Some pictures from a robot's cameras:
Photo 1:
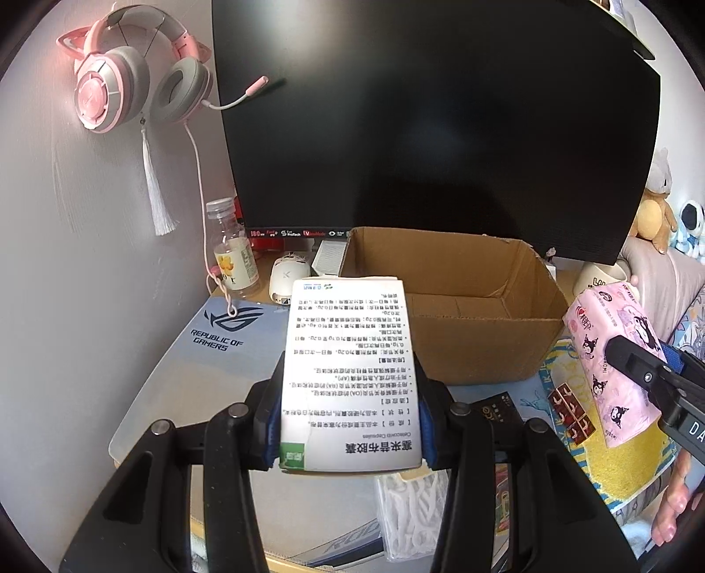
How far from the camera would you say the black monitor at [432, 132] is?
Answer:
It's about 246 millimetres away.
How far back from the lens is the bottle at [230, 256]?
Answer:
Depth: 353 millimetres.
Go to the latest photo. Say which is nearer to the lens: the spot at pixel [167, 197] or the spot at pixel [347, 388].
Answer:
The spot at pixel [347, 388].
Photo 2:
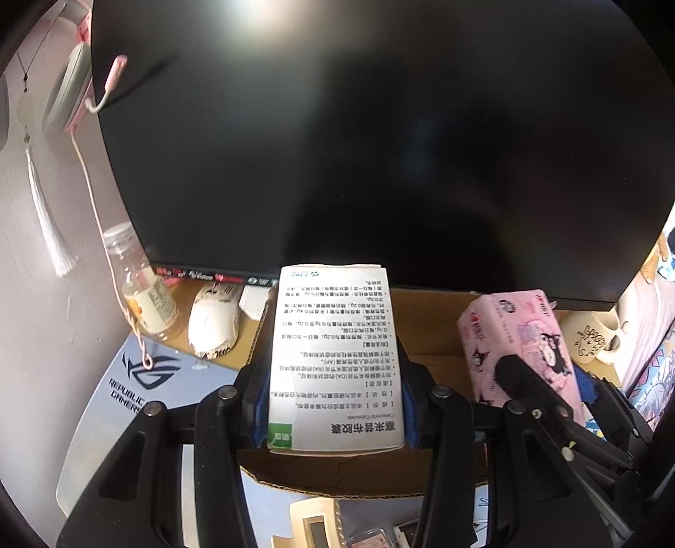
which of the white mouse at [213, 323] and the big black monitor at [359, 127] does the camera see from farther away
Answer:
That would be the white mouse.
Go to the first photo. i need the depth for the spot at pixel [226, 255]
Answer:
It's about 350 millimetres away.
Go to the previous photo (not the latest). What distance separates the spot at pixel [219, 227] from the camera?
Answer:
342 millimetres.
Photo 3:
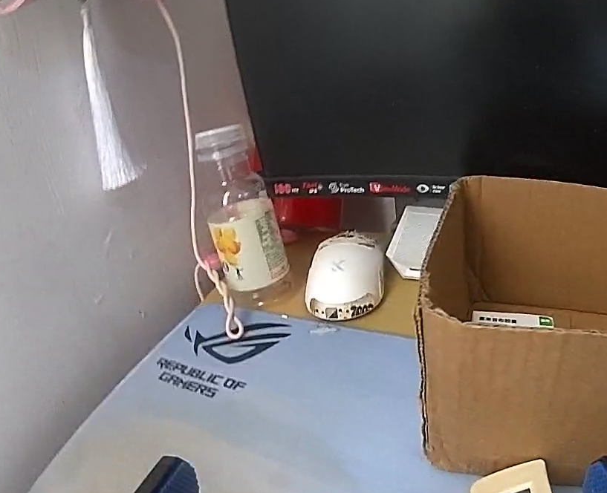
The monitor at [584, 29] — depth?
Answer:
It's about 207 millimetres away.
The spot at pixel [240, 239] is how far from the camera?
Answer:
It's 363 millimetres away.
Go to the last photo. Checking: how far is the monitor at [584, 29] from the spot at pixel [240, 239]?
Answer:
284 millimetres or so.
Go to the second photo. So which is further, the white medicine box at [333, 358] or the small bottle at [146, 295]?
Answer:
The small bottle is deeper.
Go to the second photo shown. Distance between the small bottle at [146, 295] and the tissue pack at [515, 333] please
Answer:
I'd say 329 millimetres.
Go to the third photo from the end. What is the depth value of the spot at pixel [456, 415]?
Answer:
It's about 72 millimetres away.
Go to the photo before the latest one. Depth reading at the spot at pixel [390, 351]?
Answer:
It's 88 millimetres away.
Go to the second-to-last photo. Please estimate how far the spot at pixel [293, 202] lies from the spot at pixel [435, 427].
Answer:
Approximately 153 millimetres.
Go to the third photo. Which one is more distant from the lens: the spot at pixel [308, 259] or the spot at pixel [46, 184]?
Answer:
I'd go with the spot at pixel [308, 259].
